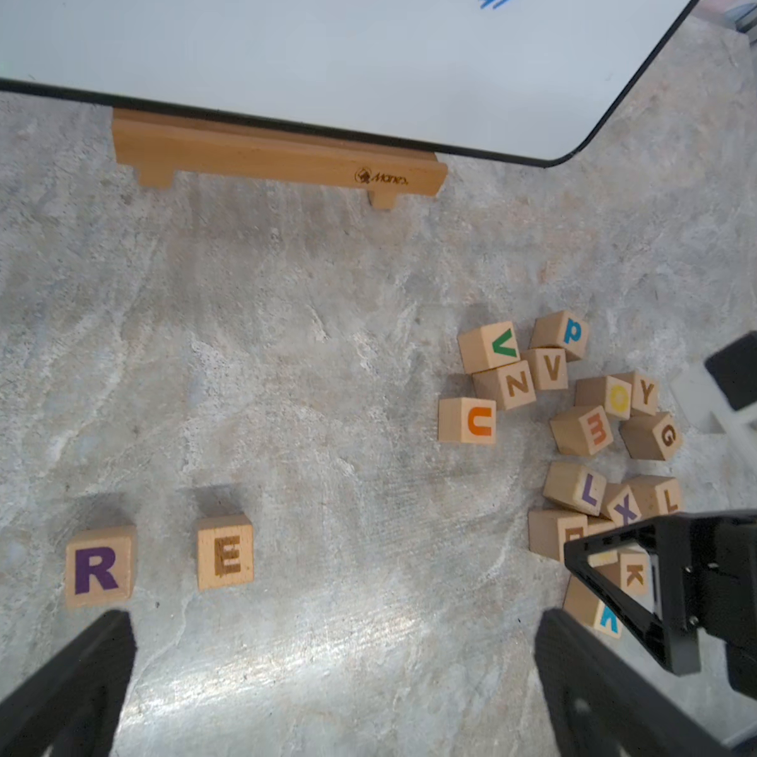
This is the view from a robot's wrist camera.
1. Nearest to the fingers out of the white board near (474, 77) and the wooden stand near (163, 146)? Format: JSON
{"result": "wooden stand"}
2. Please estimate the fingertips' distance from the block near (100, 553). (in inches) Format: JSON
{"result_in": 6.6}
